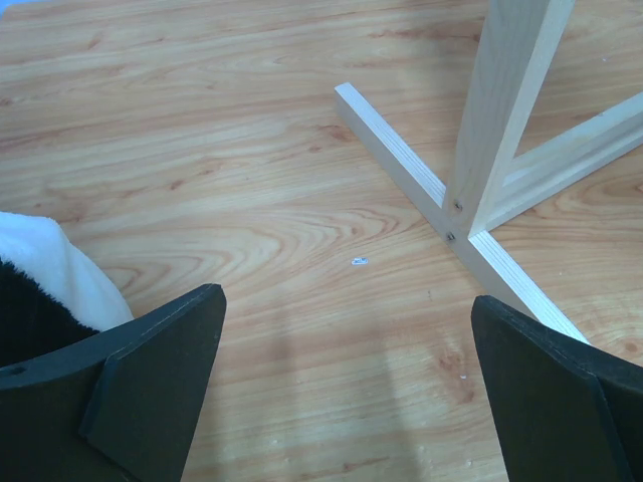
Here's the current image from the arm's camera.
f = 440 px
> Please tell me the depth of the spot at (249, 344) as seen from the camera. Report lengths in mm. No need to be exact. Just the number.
230
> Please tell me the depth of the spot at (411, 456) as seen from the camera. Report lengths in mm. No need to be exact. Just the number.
192
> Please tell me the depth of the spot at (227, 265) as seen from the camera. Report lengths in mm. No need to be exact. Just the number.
258
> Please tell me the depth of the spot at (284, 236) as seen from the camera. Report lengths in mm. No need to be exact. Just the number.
265
